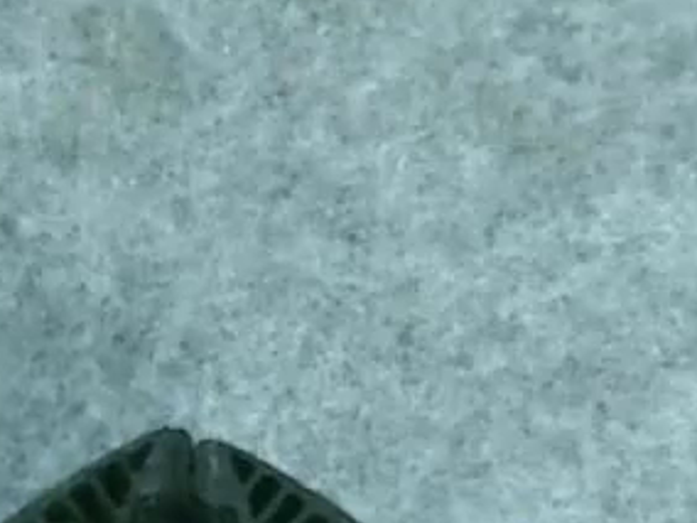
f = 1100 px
camera-to-pixel (x=617, y=364) distance	14 centimetres
pixel (x=474, y=298) depth	14 centimetres
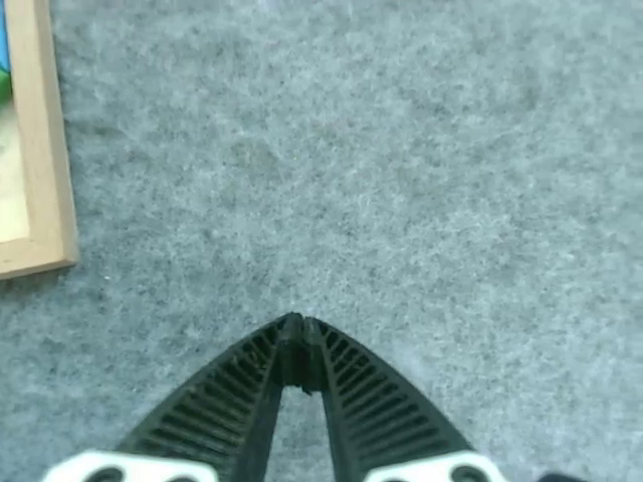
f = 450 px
camera-to-pixel (x=588, y=81) distance	15 centimetres
the grey table at (x=402, y=151) depth	14 centimetres
